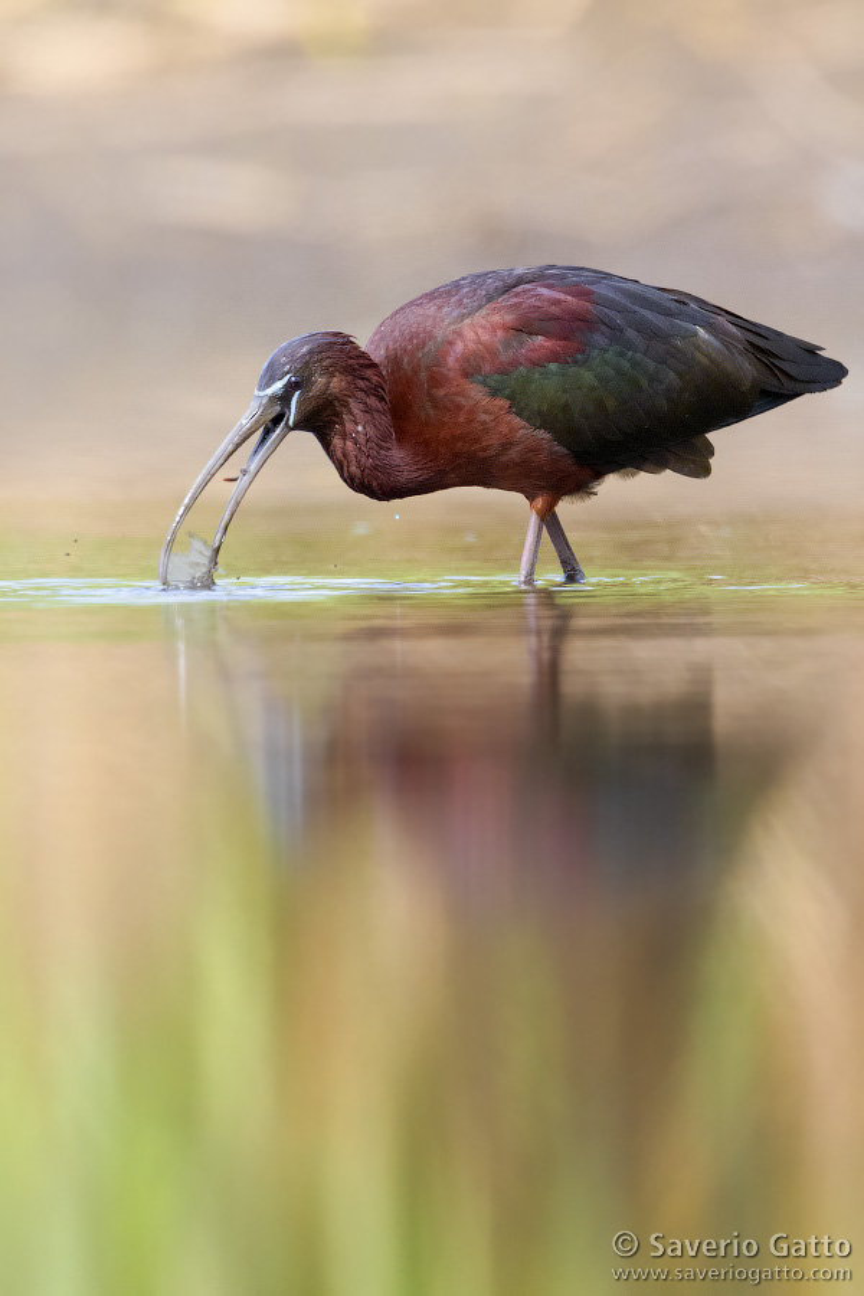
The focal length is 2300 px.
(1) Judging by the image, how wide do you think the wading bird is, in meters?
Solution: 0.18
(2) What's the distance to the wading bird from the camera position, in meters?
Solution: 1.30
